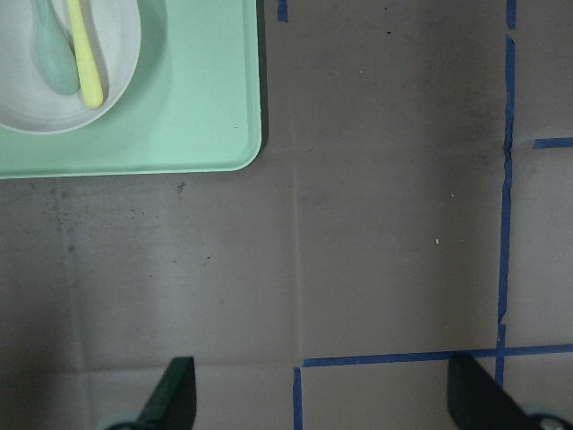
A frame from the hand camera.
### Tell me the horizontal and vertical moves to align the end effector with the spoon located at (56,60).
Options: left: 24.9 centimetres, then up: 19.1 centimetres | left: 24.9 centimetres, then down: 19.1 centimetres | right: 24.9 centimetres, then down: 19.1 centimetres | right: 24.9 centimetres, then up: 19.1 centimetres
left: 24.9 centimetres, then up: 19.1 centimetres

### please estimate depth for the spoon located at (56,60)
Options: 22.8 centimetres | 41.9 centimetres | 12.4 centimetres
41.9 centimetres

